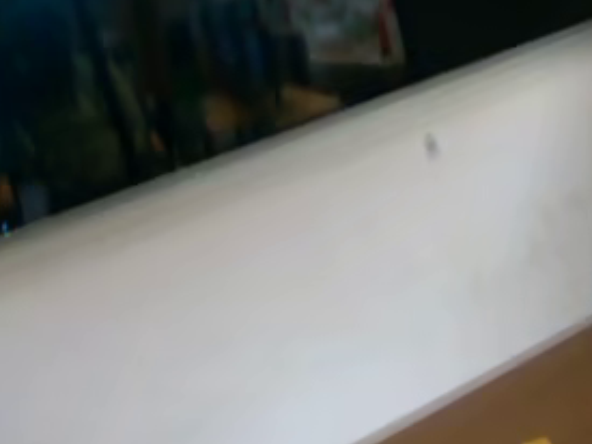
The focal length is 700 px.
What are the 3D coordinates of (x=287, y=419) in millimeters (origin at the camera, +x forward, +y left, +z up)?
(835, 10, -227)

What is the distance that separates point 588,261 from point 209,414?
550mm

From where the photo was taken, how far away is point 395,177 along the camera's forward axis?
0.815 m

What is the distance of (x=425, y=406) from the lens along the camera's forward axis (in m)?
0.910

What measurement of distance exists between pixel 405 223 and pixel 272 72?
24.9 cm

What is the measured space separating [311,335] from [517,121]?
0.367m

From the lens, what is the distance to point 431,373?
0.902 m

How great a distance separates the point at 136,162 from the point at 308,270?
23.4 cm

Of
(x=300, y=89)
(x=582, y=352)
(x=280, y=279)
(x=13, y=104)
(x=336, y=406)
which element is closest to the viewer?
(x=13, y=104)

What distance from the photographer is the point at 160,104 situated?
681 mm

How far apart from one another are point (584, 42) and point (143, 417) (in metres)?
0.699

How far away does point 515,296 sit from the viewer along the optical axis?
926 mm

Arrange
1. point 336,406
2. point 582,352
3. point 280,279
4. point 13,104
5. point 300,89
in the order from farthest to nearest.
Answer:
point 582,352 > point 336,406 > point 280,279 > point 300,89 > point 13,104

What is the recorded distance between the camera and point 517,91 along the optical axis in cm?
85.4

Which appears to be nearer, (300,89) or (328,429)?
(300,89)

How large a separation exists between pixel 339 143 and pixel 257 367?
268 millimetres

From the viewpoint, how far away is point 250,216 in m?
0.758

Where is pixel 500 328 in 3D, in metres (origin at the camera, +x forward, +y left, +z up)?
(0.929, -0.269, -0.139)

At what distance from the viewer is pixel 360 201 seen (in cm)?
80.5

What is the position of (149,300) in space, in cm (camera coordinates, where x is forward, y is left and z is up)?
(73.8, 15.1, -8.0)

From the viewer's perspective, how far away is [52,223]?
68.1 cm

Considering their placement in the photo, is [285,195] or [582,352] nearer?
[285,195]

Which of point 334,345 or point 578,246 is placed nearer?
point 334,345
